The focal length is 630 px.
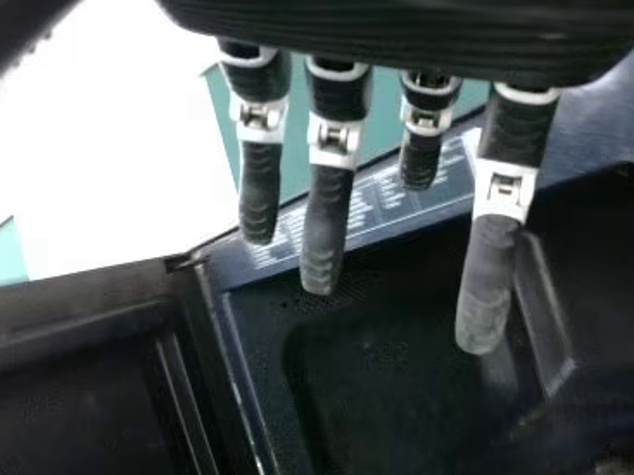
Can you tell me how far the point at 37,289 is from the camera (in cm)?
30.4

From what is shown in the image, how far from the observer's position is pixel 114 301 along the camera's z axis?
34.1 cm

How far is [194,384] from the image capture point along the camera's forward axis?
0.371 m

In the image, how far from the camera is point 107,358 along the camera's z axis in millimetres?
331

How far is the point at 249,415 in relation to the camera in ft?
1.254

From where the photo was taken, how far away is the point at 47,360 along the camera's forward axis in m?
0.300

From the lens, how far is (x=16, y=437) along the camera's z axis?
276 mm

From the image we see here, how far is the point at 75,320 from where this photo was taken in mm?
318

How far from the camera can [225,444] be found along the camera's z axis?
1.230ft
